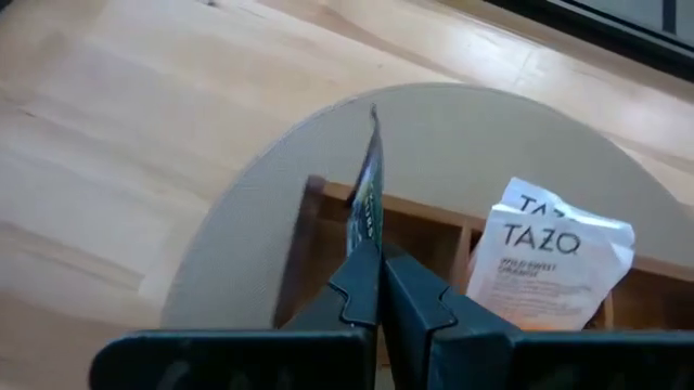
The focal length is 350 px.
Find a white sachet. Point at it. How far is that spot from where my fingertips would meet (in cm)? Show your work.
Where the fingertips would meet: pixel (381, 259), depth ≈ 11.0 cm
White sachet: pixel (548, 258), depth ≈ 16.2 cm
Forward = object depth − fingertip depth = 16.2 − 11.0 = 5.2 cm
Right of the fingertips ≈ 8.2 cm
Down from the fingertips ≈ 0.9 cm
Straight-line distance = √(forward² + right² + down²) = √(5.2² + 8.2² + 0.9²) = 9.8 cm
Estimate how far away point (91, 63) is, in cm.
23.0
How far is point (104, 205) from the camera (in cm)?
20.1
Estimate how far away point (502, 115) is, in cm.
26.6
